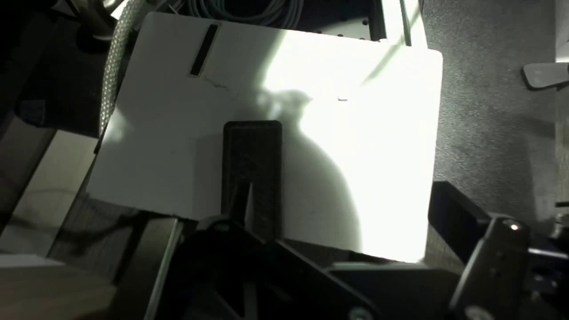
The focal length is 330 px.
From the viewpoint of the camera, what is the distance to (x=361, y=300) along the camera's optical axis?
7.3cm

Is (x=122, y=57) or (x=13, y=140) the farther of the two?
(x=13, y=140)

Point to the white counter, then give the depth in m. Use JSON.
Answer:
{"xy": [142, 160], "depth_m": 0.300}

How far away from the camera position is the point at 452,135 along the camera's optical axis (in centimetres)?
36.1

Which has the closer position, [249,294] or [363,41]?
[249,294]

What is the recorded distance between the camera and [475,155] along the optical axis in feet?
1.17

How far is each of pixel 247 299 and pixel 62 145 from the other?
5.024 ft

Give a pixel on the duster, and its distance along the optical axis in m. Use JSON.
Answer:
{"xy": [252, 164], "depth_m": 0.252}

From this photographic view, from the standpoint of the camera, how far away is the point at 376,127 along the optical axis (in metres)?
0.29

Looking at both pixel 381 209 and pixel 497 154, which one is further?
pixel 497 154

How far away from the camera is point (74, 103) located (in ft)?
1.24

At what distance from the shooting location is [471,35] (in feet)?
1.28

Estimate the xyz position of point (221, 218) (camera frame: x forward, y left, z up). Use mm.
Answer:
(115, 22, -21)

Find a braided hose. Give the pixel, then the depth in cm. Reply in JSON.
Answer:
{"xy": [117, 66], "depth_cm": 34.2}

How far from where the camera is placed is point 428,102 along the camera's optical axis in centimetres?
29.7

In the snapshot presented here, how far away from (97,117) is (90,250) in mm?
1060

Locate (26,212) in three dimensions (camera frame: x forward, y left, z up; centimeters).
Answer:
(126.0, 99.2, -20.1)

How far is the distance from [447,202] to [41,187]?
5.057 ft

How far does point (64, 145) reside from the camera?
1.33 m

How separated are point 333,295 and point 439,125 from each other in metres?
0.34
